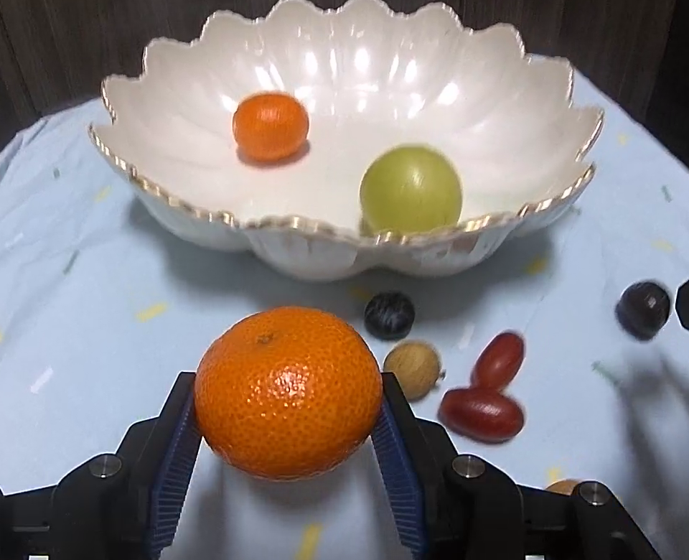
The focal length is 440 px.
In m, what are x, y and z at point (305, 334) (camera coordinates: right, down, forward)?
(-0.009, 0.013, 0.102)

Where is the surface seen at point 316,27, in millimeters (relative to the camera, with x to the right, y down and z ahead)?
(-17, -202, 312)

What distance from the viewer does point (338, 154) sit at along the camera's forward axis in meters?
0.270

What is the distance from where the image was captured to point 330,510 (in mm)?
140

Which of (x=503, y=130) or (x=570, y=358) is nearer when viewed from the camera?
(x=570, y=358)

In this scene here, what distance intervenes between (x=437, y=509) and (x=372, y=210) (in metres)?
0.142

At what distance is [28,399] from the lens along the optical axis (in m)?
0.154

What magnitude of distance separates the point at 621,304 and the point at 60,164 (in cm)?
37.3

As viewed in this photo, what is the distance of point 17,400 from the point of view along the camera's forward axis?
15.3 centimetres

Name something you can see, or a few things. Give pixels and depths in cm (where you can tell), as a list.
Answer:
- yellowish fruit (564, 485)
- worktop (40, 329): 17.8 cm
- large mandarin (289, 392): 9.2 cm
- scalloped white bowl (176, 207): 14.9 cm

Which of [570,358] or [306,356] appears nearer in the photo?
[306,356]

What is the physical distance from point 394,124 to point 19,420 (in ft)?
0.952

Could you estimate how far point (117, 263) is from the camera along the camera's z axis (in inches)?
8.23

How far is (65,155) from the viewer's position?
281 mm

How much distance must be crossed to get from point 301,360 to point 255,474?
29mm

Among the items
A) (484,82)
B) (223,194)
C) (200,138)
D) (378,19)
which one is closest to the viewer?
(223,194)

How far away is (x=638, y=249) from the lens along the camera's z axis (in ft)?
0.730

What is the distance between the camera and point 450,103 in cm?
30.4
